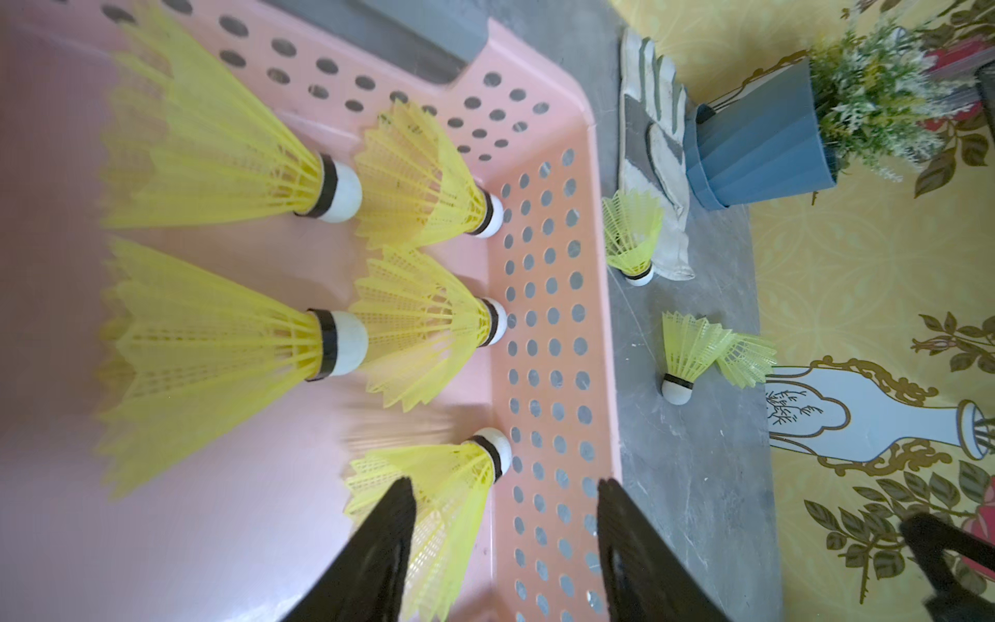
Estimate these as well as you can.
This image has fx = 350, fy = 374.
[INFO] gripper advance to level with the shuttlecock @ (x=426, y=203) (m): 0.087
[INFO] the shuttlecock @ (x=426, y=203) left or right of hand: left
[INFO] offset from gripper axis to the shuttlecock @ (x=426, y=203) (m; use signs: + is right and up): (-0.031, 0.056)
